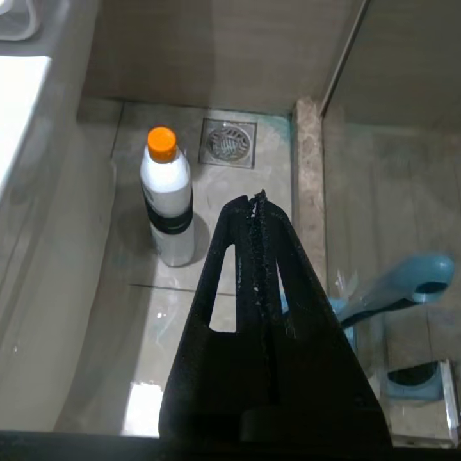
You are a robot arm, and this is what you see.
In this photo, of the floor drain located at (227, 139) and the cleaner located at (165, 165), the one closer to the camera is the cleaner.
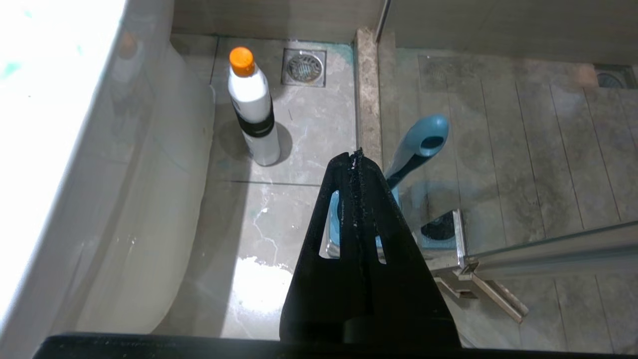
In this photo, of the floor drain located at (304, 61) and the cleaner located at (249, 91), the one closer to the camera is the cleaner.
